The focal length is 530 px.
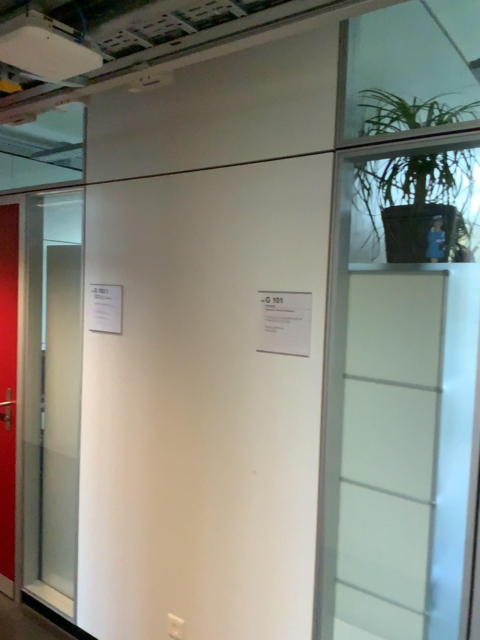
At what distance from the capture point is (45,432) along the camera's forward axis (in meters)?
2.79

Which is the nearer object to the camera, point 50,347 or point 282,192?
point 282,192

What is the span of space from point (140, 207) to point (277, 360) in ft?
2.95

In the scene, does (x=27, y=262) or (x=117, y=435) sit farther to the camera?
(x=27, y=262)

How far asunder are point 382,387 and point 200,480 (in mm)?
798

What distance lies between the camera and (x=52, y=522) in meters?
2.81

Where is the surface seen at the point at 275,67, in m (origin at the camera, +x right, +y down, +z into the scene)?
(0.12, -0.83, 1.79)

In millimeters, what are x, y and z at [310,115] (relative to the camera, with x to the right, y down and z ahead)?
(230, -641, 1718)

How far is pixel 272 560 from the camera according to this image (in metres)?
1.85

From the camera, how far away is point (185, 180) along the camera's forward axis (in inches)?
81.0

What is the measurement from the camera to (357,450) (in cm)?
177

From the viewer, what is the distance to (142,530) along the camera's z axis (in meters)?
2.23

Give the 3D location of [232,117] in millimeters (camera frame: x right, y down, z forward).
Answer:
(-23, -703, 1910)

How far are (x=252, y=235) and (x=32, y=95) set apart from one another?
2.88ft

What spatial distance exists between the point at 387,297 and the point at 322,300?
208 mm

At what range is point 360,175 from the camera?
1.93 meters

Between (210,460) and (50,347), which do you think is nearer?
(210,460)

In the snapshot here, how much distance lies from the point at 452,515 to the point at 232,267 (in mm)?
1065

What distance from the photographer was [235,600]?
194 cm

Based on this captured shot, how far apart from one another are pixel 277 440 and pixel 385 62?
60.1 inches

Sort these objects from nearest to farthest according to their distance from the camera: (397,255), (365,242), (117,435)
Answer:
(397,255) → (365,242) → (117,435)

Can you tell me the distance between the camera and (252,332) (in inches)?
73.8

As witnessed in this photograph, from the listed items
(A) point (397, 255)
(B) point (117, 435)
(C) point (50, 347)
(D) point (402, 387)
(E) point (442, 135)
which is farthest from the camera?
(C) point (50, 347)
